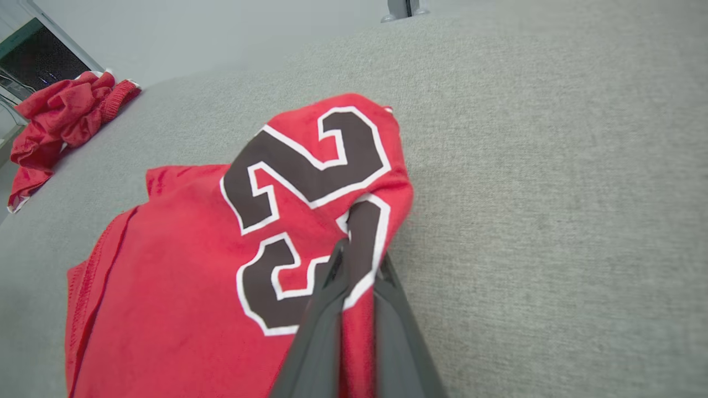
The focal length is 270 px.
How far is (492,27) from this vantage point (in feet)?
0.74

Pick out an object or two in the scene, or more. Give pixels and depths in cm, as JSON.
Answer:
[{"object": "garment", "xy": [193, 266], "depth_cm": 14.2}]

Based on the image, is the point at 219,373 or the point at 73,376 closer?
the point at 219,373

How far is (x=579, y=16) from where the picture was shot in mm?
203

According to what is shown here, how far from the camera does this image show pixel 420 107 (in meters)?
0.19

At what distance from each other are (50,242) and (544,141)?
44.1cm

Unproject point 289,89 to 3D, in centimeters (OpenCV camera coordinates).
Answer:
(-6.2, -12.6, 26.2)

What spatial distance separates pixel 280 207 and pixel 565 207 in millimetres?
133

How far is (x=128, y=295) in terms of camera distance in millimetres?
154

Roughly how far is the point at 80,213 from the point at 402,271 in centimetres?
33.9

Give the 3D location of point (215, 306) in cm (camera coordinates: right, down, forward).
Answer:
(-6.7, 4.2, 13.1)

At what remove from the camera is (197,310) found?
134 millimetres

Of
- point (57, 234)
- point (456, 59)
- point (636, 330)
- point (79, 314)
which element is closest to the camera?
point (636, 330)

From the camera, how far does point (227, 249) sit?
0.14 metres

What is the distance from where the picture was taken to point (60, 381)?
6.73 inches

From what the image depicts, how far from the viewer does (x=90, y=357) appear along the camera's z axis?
14.7 cm

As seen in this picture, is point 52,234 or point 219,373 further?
point 52,234

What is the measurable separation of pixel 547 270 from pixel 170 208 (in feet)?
0.68
